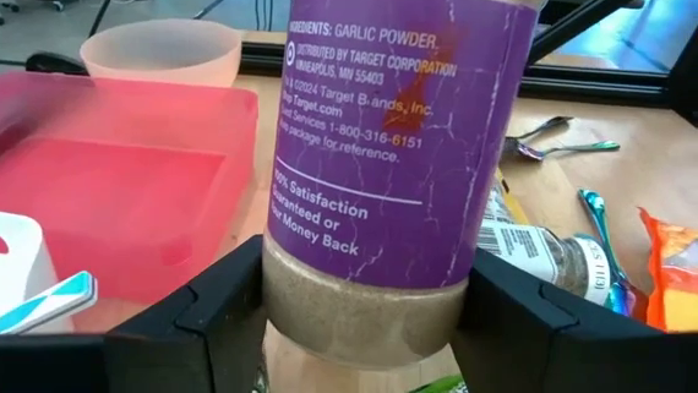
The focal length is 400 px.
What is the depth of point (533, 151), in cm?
39.3
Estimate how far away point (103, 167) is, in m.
0.366
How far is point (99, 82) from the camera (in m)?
0.367
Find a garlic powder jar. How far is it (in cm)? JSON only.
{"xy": [392, 136], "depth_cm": 6.6}
